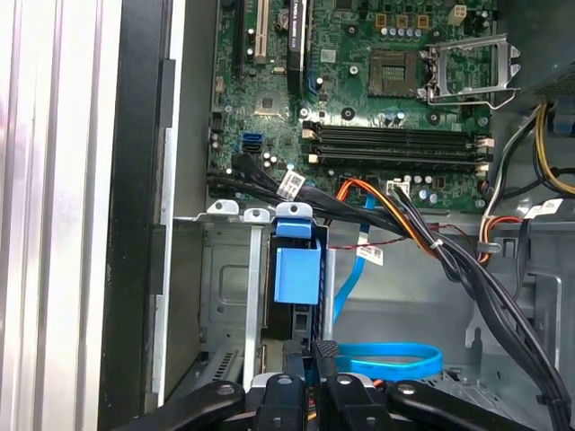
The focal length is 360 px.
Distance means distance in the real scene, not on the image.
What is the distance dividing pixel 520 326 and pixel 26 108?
447mm

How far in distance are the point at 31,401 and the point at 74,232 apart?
0.165 metres

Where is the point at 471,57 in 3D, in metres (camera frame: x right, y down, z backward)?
(0.163, -0.142, -0.310)

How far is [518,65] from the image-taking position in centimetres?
28.1

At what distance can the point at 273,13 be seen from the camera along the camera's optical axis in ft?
1.022

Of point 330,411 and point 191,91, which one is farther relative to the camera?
point 191,91

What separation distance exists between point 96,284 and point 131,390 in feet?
0.697

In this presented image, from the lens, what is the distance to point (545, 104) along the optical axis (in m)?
0.297

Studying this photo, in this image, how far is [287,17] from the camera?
310 millimetres

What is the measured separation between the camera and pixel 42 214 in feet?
1.107

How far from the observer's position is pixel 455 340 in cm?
32.4

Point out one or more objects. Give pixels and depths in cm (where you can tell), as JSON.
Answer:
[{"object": "metal cage", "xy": [224, 295], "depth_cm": 32.6}, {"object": "blue flat cable", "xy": [396, 362]}]

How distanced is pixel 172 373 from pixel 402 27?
33.4cm

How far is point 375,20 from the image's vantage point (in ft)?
1.031

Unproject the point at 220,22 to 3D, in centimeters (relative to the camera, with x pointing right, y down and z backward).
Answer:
(-5.8, -17.7, -31.9)

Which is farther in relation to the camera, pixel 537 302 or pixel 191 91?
pixel 537 302

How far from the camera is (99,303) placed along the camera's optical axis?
0.335 m

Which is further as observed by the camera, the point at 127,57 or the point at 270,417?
the point at 127,57
